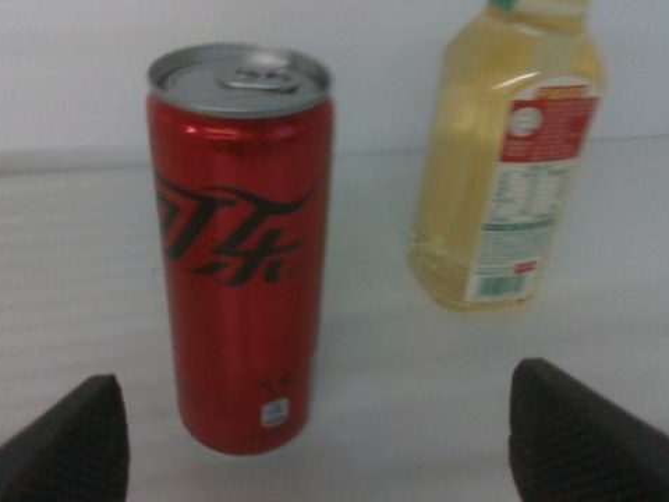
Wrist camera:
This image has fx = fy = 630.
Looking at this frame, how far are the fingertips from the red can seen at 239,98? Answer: 95 mm.
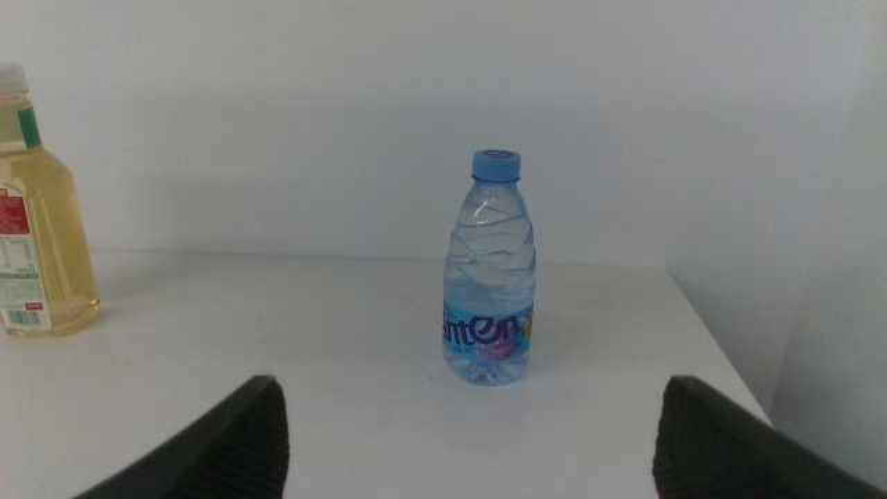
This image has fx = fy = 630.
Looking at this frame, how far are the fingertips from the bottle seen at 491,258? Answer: 312 mm.
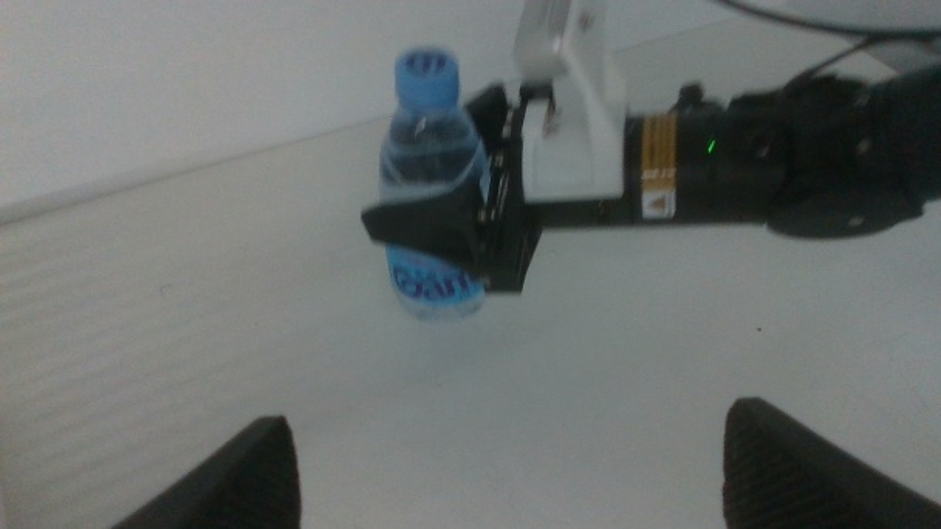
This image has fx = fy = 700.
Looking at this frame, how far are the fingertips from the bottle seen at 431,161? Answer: 252 mm.
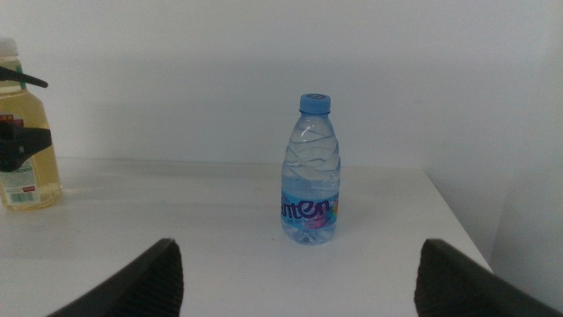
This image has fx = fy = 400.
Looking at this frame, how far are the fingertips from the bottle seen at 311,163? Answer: 310 mm.
